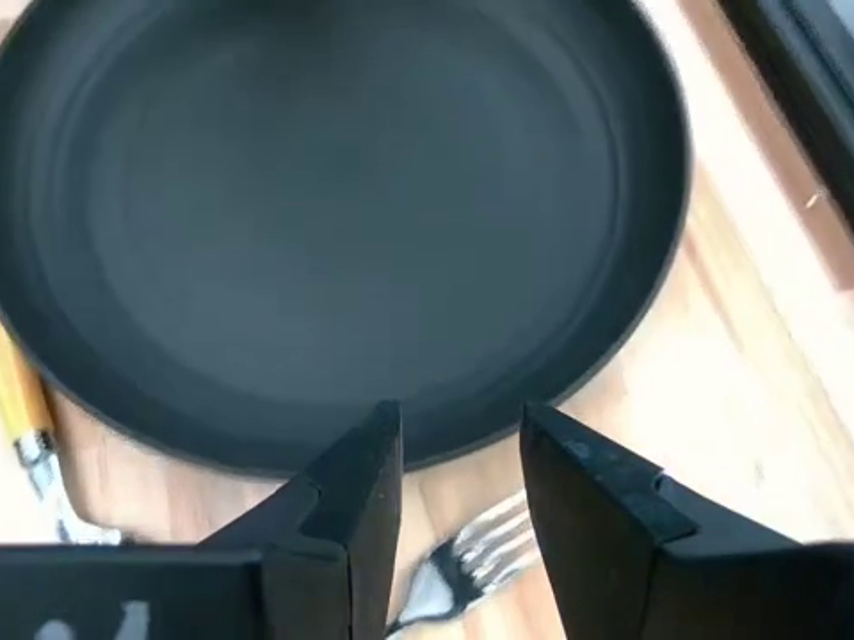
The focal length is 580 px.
[request] Along the direction of approach, how far does the fork at pixel [475, 562] lie ahead of the tips? A rough figure will do. Reply in plain English.
[reply] About 5 cm along the axis.
[request] Which horizontal and vertical shift centers the end effector on the fork at pixel [475, 562]? A rough figure will do. Reply in plain English.
[reply] Move the gripper 1 cm right and 8 cm down.
